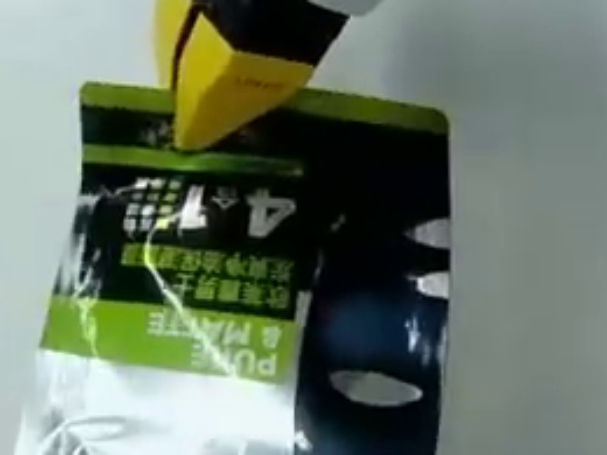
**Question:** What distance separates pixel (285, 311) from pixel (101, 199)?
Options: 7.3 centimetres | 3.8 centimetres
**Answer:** 7.3 centimetres

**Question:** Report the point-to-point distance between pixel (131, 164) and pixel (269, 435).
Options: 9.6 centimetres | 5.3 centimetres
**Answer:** 9.6 centimetres

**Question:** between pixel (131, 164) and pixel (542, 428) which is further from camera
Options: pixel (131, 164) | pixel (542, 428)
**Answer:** pixel (131, 164)

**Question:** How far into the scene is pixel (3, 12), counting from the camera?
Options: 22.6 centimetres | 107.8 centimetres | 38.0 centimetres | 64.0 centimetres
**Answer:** 22.6 centimetres

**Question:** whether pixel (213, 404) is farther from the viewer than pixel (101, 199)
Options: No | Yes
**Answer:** No

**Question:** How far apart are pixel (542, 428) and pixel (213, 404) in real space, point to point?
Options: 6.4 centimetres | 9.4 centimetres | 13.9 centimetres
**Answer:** 9.4 centimetres

